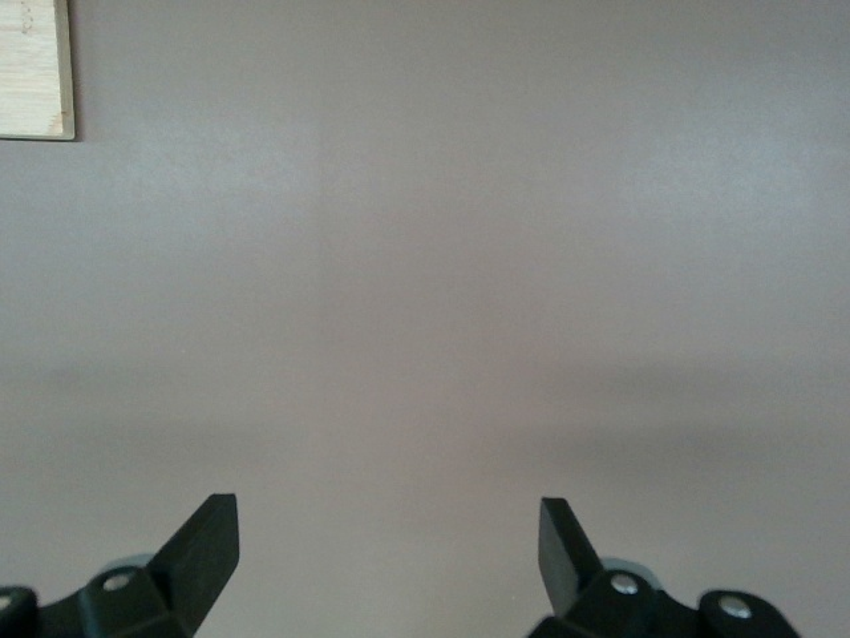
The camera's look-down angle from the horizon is 82 deg.
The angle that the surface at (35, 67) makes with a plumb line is 89 deg.
